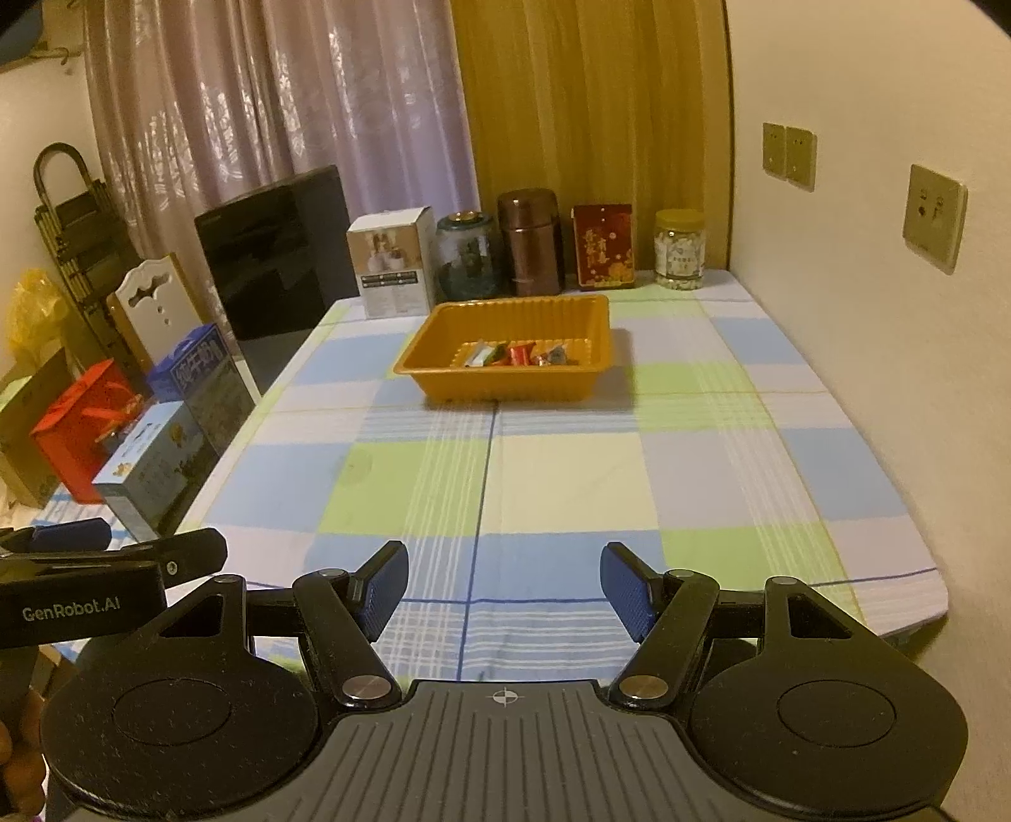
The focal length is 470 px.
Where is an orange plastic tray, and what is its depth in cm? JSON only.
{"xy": [436, 339], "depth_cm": 69.6}
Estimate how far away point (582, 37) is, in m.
0.610
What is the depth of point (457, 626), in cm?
37.6
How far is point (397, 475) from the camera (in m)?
0.532
